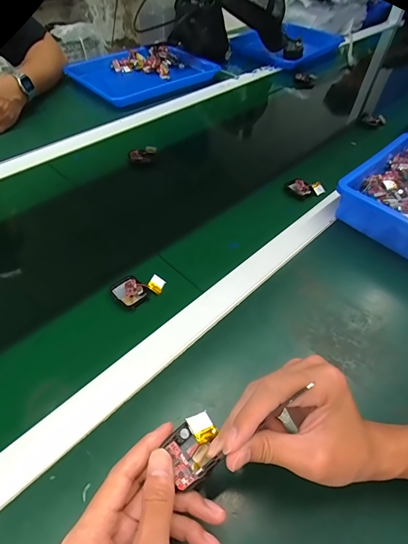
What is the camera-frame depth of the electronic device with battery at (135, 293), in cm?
42.9
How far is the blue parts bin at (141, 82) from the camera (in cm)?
88.0
